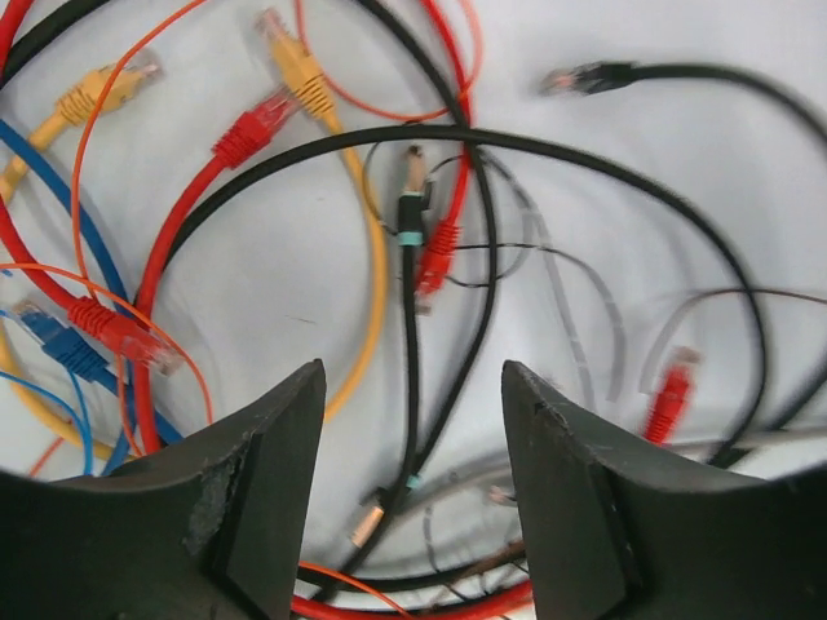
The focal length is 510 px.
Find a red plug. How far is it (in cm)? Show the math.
Pixel: (669, 403)
Opposite edges: (659, 390), (687, 402)
Span in pixels = √((687 - 659)² + (402 - 390)²) = 30 px
Physical span ≈ 1.3 cm
Distance = focal length × physical span / span in pixels = 510 × 1.3 / 30 = 22.1 cm
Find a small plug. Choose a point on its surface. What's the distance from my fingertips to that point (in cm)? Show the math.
Where the fingertips would meet: at (411, 374), depth ≈ 14.9 cm
Small plug: at (592, 78), depth ≈ 21.2 cm
Forward = object depth - fingertip depth = 21.2 - 14.9 = 6.3 cm
Right of the fingertips ≈ 7.6 cm
Down from the fingertips ≈ -11.8 cm
Total distance = √(forward² + right² + down²) = √(6.3² + 7.6² + (-11.8)²) = 15.4 cm
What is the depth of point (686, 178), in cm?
23.9
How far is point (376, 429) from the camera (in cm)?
23.8
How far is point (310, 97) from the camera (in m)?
0.204
